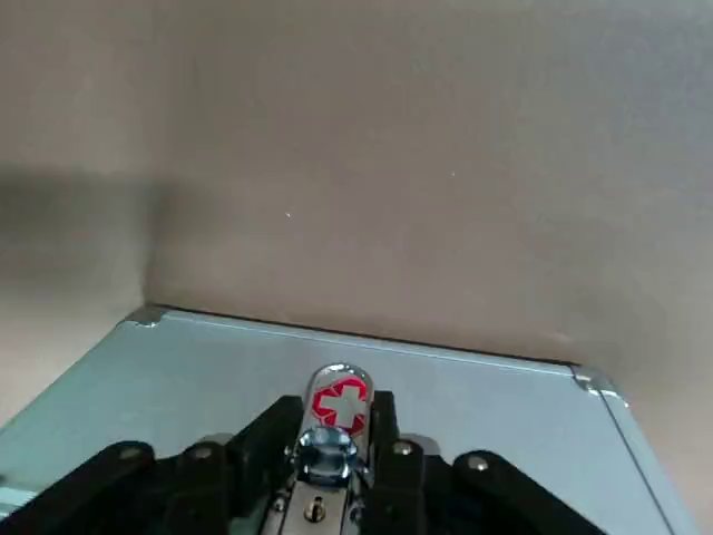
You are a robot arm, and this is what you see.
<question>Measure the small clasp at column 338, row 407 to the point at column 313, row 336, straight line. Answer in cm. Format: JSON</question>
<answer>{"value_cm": 5.4}</answer>
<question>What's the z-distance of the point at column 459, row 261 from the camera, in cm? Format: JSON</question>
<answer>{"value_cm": 19.9}</answer>
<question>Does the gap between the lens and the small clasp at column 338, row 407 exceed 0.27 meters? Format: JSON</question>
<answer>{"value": false}</answer>
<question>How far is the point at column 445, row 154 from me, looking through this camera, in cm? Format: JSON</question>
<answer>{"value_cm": 17.8}</answer>
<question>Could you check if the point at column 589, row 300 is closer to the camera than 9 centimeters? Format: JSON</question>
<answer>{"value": false}</answer>
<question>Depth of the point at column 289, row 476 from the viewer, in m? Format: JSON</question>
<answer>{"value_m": 0.125}</answer>
